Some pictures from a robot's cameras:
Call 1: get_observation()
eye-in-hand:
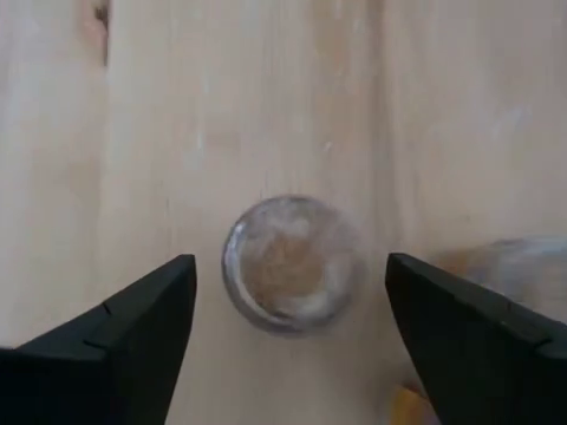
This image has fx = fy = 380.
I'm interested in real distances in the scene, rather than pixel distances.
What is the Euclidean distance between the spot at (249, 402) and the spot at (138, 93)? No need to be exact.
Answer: Close to 5 in.
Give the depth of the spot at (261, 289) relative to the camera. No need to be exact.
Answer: About 6 in.
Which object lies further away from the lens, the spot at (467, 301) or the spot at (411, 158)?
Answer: That's the spot at (411, 158).
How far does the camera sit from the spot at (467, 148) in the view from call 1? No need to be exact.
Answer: 7 in, roughly.
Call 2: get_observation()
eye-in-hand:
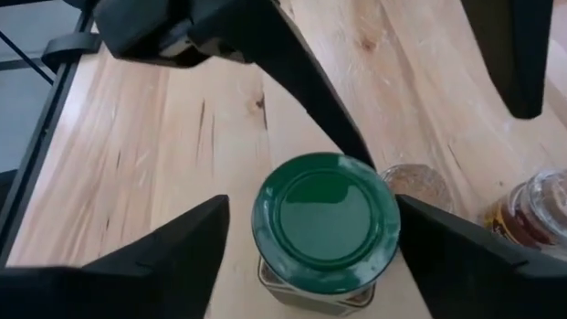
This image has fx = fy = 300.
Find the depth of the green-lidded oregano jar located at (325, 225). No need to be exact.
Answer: I'd estimate 3 in.
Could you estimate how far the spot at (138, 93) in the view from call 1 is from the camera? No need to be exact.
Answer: Somewhere near 7 in.
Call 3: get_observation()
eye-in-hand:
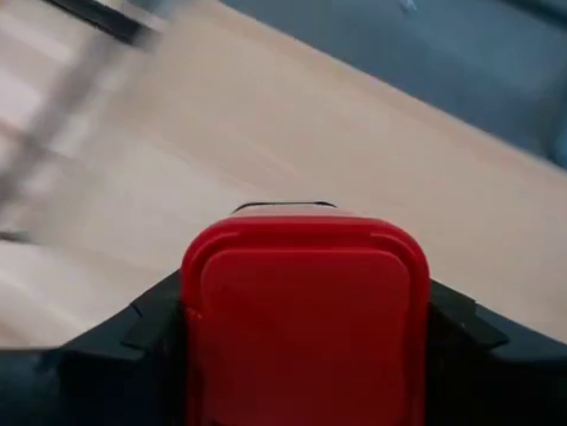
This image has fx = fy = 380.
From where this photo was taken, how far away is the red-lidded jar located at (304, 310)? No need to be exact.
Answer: 3 in or so.
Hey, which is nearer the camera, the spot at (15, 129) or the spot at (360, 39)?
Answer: The spot at (15, 129) sits closer.
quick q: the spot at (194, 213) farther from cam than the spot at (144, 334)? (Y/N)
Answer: Y
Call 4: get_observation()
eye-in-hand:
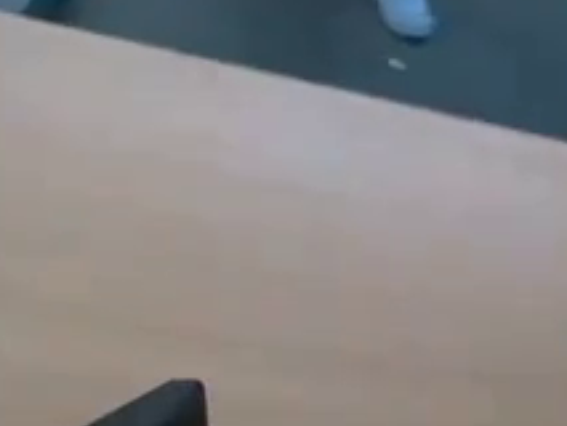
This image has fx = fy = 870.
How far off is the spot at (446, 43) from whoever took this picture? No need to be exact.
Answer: Roughly 76 in from the viewpoint.
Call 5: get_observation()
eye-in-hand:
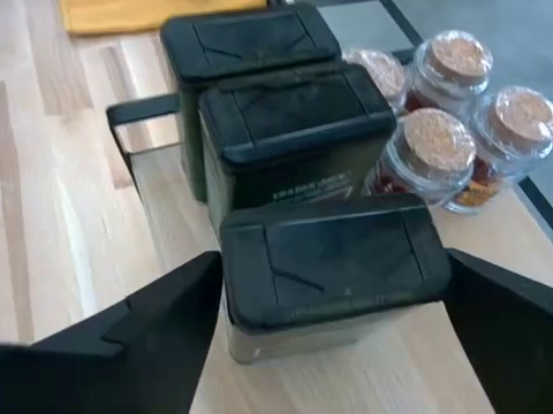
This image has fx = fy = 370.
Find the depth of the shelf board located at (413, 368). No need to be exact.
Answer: The depth is 6 in.
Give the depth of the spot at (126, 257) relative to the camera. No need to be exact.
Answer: Maybe 13 in.
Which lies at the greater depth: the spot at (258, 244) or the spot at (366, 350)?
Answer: the spot at (366, 350)
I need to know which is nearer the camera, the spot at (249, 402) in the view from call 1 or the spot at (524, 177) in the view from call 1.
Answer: The spot at (249, 402) in the view from call 1 is the nearer one.
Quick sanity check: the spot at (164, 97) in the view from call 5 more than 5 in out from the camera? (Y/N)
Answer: Y
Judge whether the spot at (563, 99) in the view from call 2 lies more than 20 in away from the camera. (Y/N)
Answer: N
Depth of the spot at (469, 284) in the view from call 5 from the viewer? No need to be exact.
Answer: Around 3 in.
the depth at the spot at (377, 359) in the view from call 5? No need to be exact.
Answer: Close to 6 in.
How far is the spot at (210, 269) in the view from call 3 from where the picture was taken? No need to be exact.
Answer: It's 3 in away.
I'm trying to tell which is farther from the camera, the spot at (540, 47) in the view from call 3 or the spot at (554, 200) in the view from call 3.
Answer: The more distant is the spot at (540, 47) in the view from call 3.
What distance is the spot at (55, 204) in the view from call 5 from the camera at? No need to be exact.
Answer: I'd estimate 13 in.
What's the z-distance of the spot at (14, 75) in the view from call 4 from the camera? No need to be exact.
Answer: Roughly 7 in.
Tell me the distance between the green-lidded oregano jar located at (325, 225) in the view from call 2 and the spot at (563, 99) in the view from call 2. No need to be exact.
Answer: Around 10 in.
